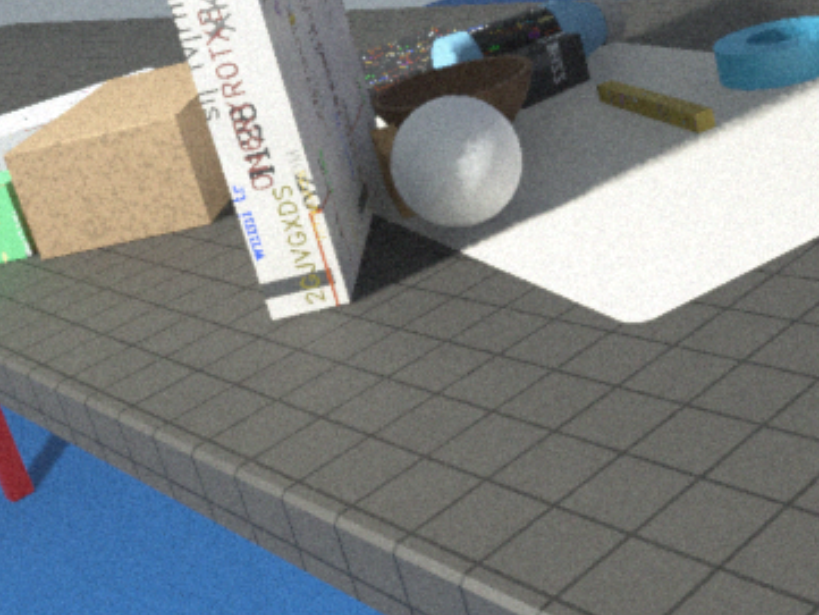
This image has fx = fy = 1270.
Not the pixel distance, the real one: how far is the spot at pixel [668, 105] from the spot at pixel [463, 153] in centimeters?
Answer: approximately 14 cm
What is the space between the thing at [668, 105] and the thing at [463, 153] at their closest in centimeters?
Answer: approximately 9 cm
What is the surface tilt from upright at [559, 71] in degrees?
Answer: approximately 0°
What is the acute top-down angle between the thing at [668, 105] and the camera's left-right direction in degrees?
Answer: approximately 71°
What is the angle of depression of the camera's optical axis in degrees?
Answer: approximately 22°
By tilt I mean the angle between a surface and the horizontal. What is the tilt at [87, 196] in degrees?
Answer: approximately 90°
